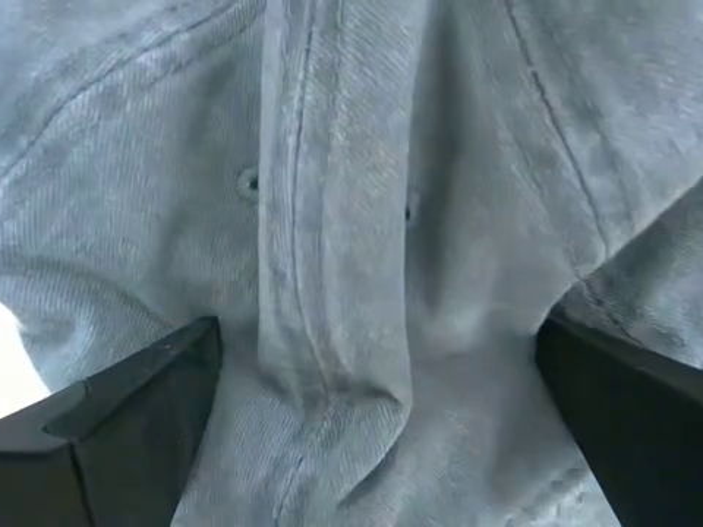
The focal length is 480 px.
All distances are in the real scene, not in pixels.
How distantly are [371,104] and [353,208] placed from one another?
0.018m

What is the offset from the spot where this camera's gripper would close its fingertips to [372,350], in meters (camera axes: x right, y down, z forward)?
(-0.006, -0.002, -0.017)

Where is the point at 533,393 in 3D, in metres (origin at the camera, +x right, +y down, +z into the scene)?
(0.040, 0.029, 0.105)

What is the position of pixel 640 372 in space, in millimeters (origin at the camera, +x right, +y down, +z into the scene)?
(47, 18, 78)

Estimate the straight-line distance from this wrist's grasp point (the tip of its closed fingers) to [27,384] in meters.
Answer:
0.108

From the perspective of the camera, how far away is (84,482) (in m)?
0.057

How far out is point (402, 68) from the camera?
0.080 metres

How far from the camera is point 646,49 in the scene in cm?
8.4

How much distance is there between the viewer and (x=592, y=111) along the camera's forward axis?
86 millimetres

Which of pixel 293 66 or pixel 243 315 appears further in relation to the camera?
pixel 243 315

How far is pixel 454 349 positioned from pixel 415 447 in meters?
0.023

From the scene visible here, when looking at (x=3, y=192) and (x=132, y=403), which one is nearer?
(x=132, y=403)

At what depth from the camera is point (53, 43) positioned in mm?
88

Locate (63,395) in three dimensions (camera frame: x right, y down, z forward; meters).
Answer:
(-0.041, 0.019, 0.067)

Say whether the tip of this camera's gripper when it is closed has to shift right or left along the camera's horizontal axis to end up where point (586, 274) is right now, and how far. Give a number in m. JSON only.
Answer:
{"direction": "right", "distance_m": 0.036}

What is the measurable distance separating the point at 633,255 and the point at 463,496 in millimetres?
64

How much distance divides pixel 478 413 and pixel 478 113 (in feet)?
0.209

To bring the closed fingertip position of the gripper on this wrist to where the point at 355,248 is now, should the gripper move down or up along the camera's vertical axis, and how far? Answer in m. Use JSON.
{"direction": "up", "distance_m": 0.021}

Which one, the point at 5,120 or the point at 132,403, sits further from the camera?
the point at 5,120

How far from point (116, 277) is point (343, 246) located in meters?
0.050

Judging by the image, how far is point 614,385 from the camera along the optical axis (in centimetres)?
8.4

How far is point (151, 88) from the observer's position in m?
0.090

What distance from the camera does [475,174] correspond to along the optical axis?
3.62 inches

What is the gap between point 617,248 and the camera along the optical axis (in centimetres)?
9.0

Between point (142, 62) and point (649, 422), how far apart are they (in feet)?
0.354
